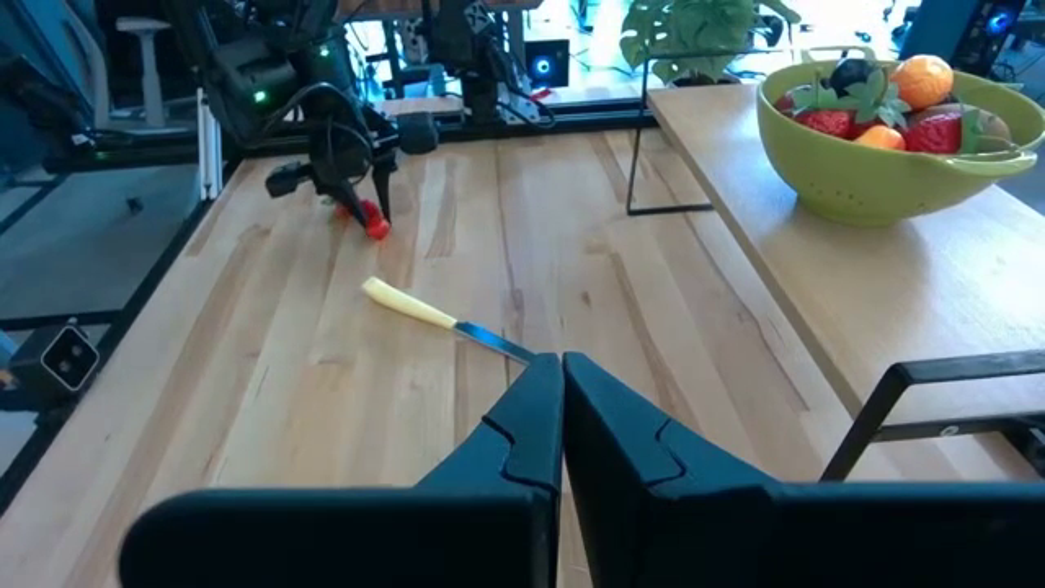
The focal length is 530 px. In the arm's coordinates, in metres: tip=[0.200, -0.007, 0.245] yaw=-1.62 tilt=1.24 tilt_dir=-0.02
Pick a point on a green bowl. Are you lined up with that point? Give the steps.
Green bowl: at (869, 187)
Spot straight below the gripper: below the image
Offset right in the image ≈ 0.176 m
Offset up in the image ≈ 0.185 m
Image right, in the arm's axes = (cos(yaw), sin(yaw)) = (cos(-1.62), sin(-1.62)) = (-0.049, -0.999)
Image up, in the arm's axes = (-sin(yaw), cos(yaw)) = (0.999, -0.049)
Move = offset right × image right + offset up × image up = 0.176 × (-0.049, -0.999) + 0.185 × (0.999, -0.049) = (0.176, -0.185) m
New position = tip + move = (0.200, -0.007) + (0.176, -0.185) = (0.376, -0.192) m
Distance to move = √(0.176² + (-0.185)²) = 0.255 m
Lined up (within 0.02 m)? 0.255 ≥ 0.02, so no
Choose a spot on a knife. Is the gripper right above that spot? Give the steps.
Knife: at (389, 296)
Spot straight below the gripper: below the image
Offset right in the image ≈ -0.155 m
Offset up in the image ≈ 0.321 m
Image right, in the arm's axes = (cos(yaw), sin(yaw)) = (cos(-1.62), sin(-1.62)) = (-0.049, -0.999)
Image up, in the arm's axes = (-sin(yaw), cos(yaw)) = (0.999, -0.049)
Move = offset right × image right + offset up × image up = -0.155 × (-0.049, -0.999) + 0.321 × (0.999, -0.049) = (0.328, 0.139) m
New position = tip + move = (0.200, -0.007) + (0.328, 0.139) = (0.528, 0.132) m
Distance to move = √(0.328² + 0.139²) = 0.356 m
Lined up (within 0.02 m)? 0.356 ≥ 0.02, so no
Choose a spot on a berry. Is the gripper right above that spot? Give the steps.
Berry: at (934, 136)
Spot straight below the gripper: below the image
Offset right in the image ≈ 0.204 m
Offset up in the image ≈ 0.190 m
Image right, in the arm's axes = (cos(yaw), sin(yaw)) = (cos(-1.62), sin(-1.62)) = (-0.049, -0.999)
Image up, in the arm's axes = (-sin(yaw), cos(yaw)) = (0.999, -0.049)
Move = offset right × image right + offset up × image up = 0.204 × (-0.049, -0.999) + 0.190 × (0.999, -0.049) = (0.180, -0.213) m
New position = tip + move = (0.200, -0.007) + (0.180, -0.213) = (0.380, -0.220) m
Distance to move = √(0.180² + (-0.213)²) = 0.279 m
Lined up (within 0.02 m)? 0.279 ≥ 0.02, so no
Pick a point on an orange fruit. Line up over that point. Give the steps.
Orange fruit: at (923, 75)
Spot straight below the gripper: below the image
Offset right in the image ≈ 0.212 m
Offset up in the image ≈ 0.226 m
Image right, in the arm's axes = (cos(yaw), sin(yaw)) = (cos(-1.62), sin(-1.62)) = (-0.049, -0.999)
Image up, in the arm's axes = (-sin(yaw), cos(yaw)) = (0.999, -0.049)
Move = offset right × image right + offset up × image up = 0.212 × (-0.049, -0.999) + 0.226 × (0.999, -0.049) = (0.215, -0.223) m
New position = tip + move = (0.200, -0.007) + (0.215, -0.223) = (0.415, -0.230) m
Distance to move = √(0.215² + (-0.223)²) = 0.310 m
Lined up to begin with (within 0.02 m)? 0.310 ≥ 0.02, so no
